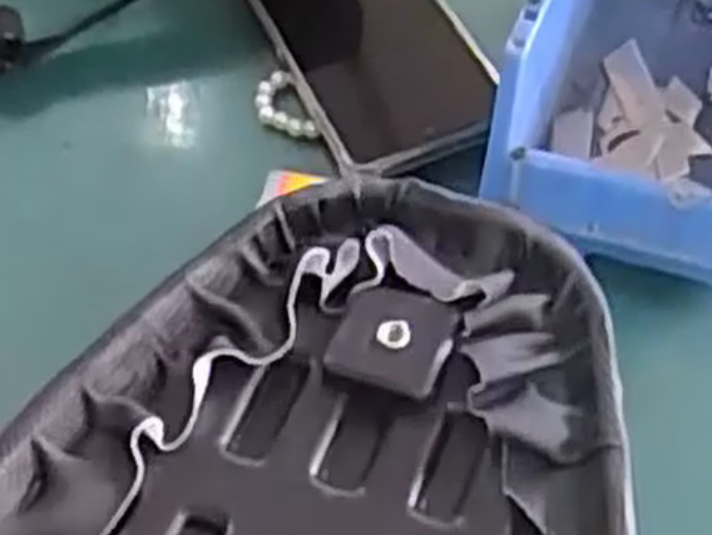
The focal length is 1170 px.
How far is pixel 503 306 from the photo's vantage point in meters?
0.358

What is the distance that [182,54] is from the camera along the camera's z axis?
544 mm

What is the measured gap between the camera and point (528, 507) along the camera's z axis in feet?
1.064

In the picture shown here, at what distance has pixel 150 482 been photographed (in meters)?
0.343

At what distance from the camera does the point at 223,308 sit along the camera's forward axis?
0.371 metres

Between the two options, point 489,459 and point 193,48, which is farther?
point 193,48

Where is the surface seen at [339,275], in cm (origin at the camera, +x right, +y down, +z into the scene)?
(-0.5, 0.2, 37.4)

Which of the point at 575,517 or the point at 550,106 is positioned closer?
the point at 575,517

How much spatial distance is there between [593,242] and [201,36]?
220mm

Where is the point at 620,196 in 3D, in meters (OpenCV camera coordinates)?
(0.097, -0.026, 0.423)

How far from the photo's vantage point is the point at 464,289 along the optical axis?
36.2 centimetres

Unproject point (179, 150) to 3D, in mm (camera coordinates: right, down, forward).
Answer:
(-78, -52, 526)

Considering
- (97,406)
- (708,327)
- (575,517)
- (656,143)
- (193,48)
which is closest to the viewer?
(575,517)

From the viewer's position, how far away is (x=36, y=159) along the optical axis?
0.531 meters

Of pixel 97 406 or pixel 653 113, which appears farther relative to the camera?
pixel 653 113

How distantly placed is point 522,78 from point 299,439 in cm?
16.9

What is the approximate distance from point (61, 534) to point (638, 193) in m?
0.225

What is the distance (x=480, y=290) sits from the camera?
361mm

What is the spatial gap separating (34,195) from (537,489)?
29.3 centimetres

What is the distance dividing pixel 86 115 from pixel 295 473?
9.98 inches

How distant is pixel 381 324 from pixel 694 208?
0.437ft

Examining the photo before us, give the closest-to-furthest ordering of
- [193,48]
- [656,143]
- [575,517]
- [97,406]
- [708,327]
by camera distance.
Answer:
1. [575,517]
2. [97,406]
3. [708,327]
4. [656,143]
5. [193,48]

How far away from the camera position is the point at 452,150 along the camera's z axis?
490 mm
